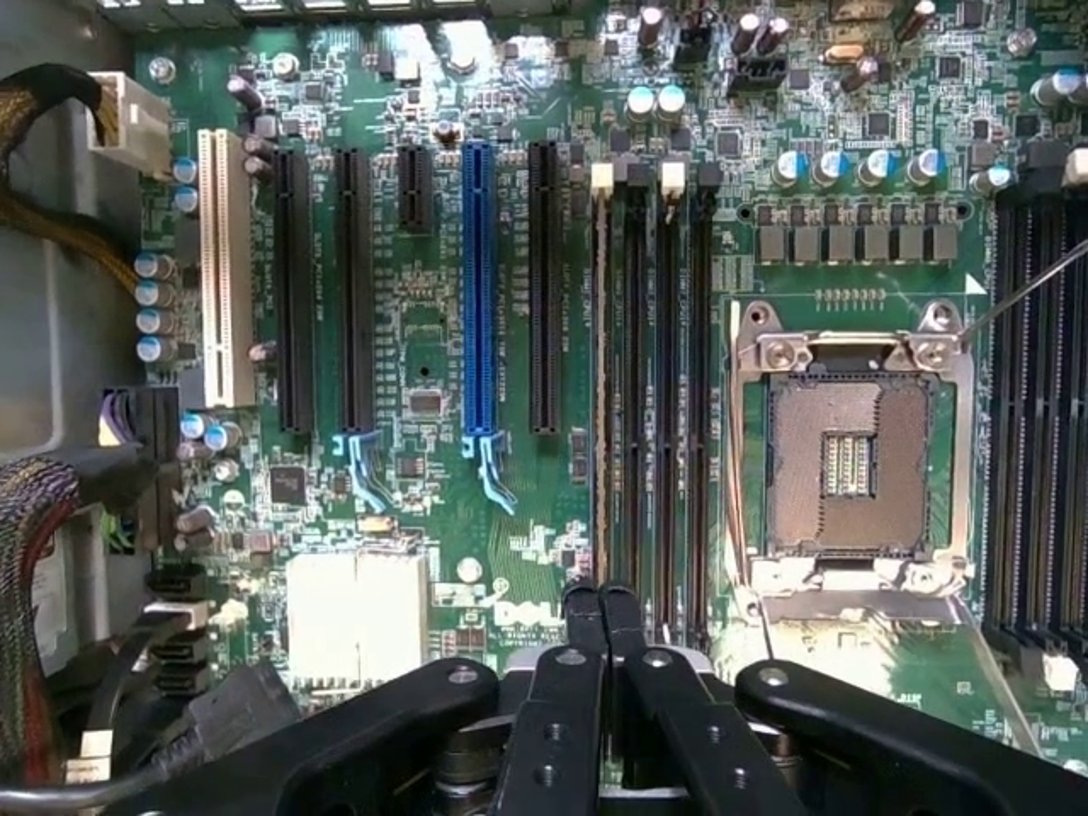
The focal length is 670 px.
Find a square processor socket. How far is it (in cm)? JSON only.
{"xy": [847, 483], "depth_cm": 21.1}
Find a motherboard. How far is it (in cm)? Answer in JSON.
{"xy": [531, 305], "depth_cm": 21.2}
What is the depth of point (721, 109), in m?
0.208
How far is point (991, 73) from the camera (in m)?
0.203
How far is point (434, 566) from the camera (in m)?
0.223
